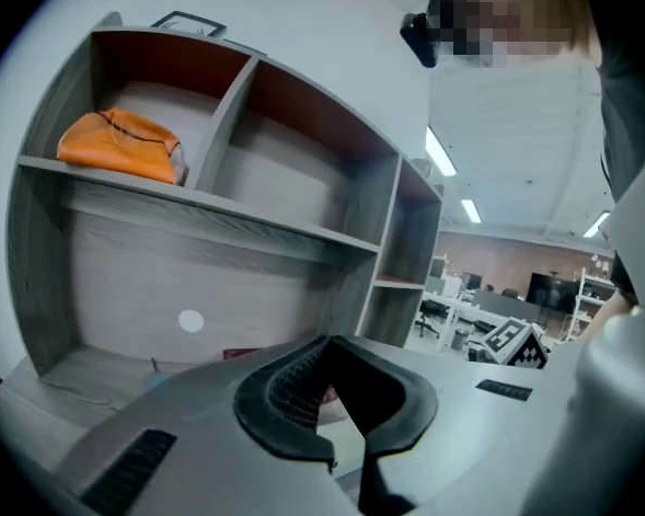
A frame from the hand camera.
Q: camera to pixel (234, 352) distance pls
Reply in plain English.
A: Measured from the camera, pixel (234, 352) is 0.310 meters away.
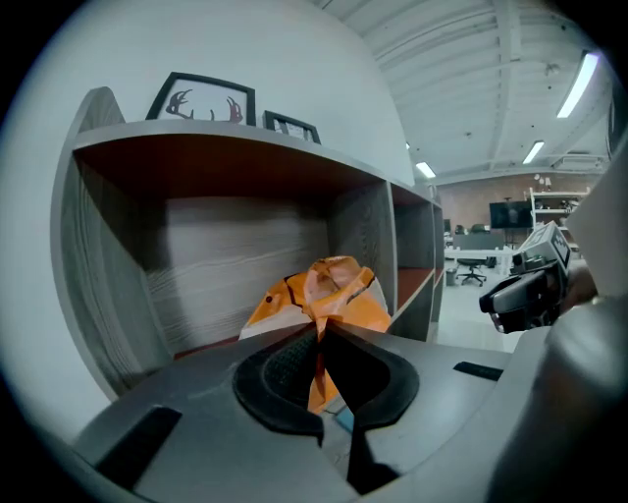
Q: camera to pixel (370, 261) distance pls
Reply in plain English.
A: Measured from the camera, pixel (370, 261) is 0.228 meters away.
